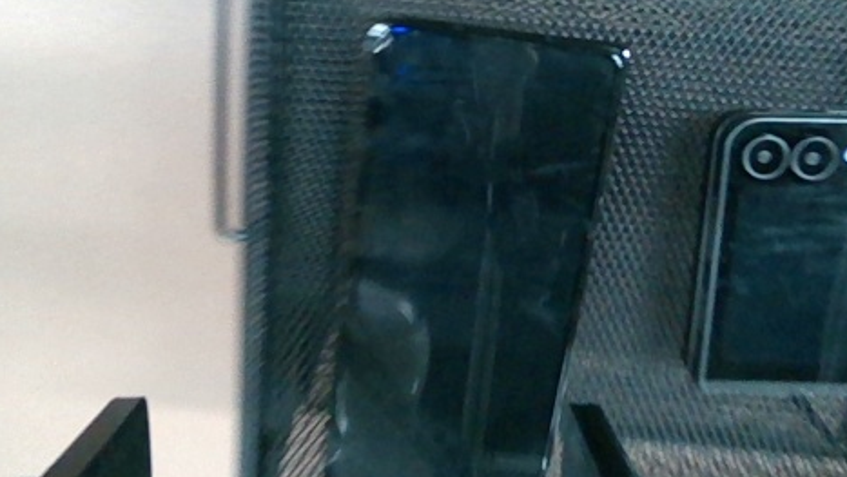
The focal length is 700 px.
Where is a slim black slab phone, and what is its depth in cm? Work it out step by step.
Location: (468, 345)
Endpoints: (351, 262), (577, 286)
Apparent size = √((577 - 351)² + (286 - 262)²) = 227 px
True size ≈ 6.7 cm
Depth = focal length × true size / apparent size = 700 × 6.7 / 227 = 20.7 cm
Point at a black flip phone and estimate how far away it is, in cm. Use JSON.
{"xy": [840, 253], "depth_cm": 19.8}
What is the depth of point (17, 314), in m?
0.364
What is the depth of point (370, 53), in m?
0.195
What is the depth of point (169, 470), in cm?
38.3
